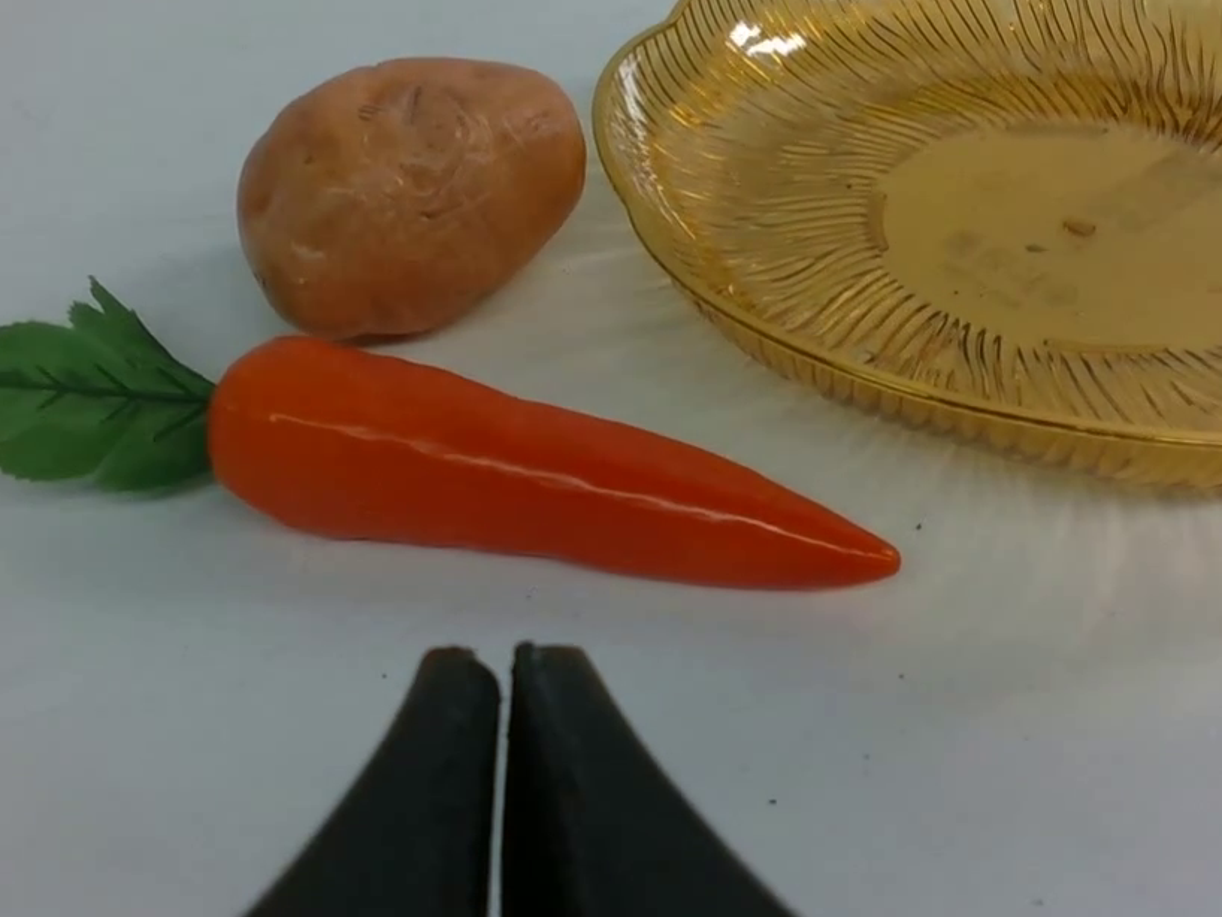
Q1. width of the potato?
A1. It's about 87 millimetres across.

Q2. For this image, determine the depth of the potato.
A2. 312 millimetres or so.

